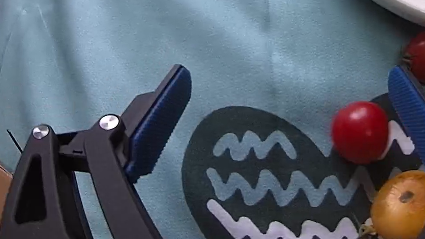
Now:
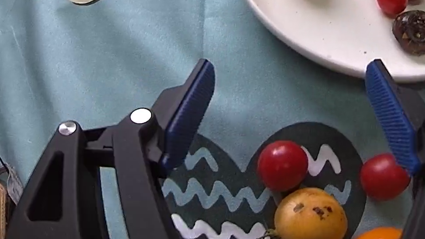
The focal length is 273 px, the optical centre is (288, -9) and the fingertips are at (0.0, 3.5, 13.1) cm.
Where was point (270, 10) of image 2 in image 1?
out of view
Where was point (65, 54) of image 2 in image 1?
[100, 28]
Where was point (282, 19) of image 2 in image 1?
out of view
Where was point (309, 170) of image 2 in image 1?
[401, 148]
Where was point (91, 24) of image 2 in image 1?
out of view
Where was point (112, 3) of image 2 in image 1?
out of view
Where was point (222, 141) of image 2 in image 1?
[301, 121]
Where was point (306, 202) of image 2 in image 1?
[415, 190]
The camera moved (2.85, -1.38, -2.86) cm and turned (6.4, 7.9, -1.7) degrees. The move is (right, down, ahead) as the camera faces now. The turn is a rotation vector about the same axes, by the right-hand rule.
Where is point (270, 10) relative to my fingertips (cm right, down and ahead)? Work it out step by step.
Same point in image 1: out of view, so can't triangulate
Depth ≈ 22.1 cm
Right of the camera = (x − centre x) × depth ÷ focal length = (270 − 288) × 22.1 ÷ 273 = -1.5 cm
Down from the camera = (y − centre y) × depth ÷ focal length = (10 − (-9)) × 22.1 ÷ 273 = 1.5 cm
From the fingertips = (right, down, depth) − fingertips = (-1.5, 1.5, 22.1) − (0.0, 3.5, 13.1) = (-1.5, -2.0, 9.0) cm
Between the fingers? no
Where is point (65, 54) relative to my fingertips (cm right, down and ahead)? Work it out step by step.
Same point in image 1: (100, 28)
Lens distortion: too large to triangulate
Depth ≈ 16.3 cm
Right of the camera ≈ -18.3 cm
Down from the camera ≈ 5.2 cm
From the fingertips = (right, down, depth) − fingertips = (-18.3, 5.2, 16.3) − (0.0, 3.5, 13.1) = (-18.3, 1.7, 3.2) cm
Between the fingers? no
